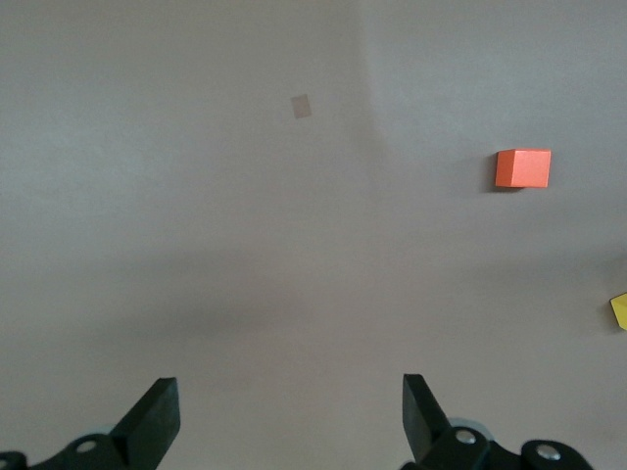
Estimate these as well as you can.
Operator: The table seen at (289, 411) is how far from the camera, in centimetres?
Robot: Approximately 60.7 centimetres
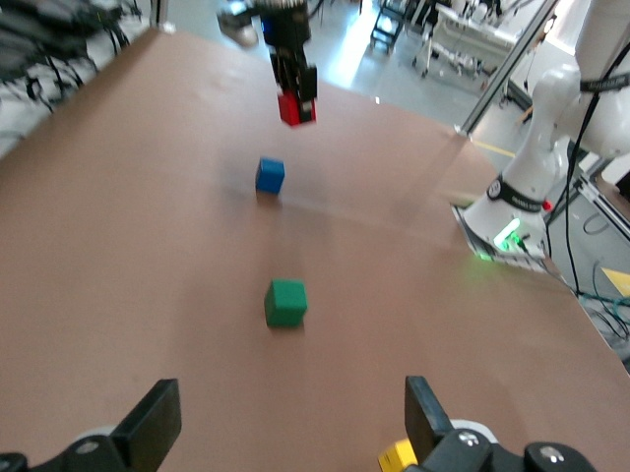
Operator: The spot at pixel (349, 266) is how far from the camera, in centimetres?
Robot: Approximately 71.7 centimetres
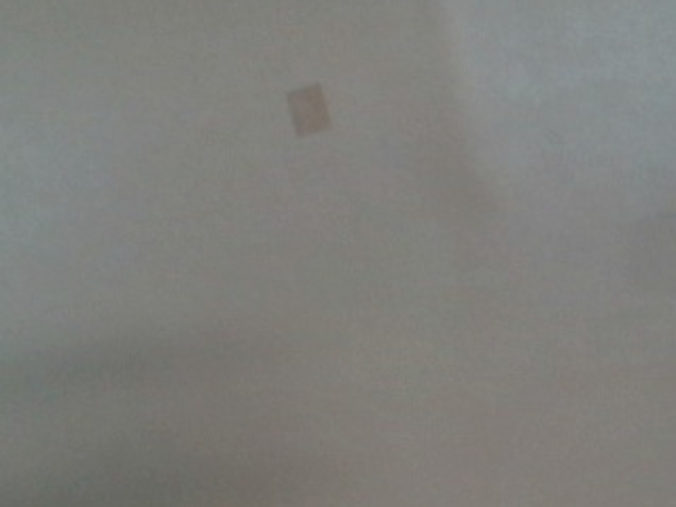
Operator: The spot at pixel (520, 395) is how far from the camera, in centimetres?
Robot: Approximately 55.3 centimetres
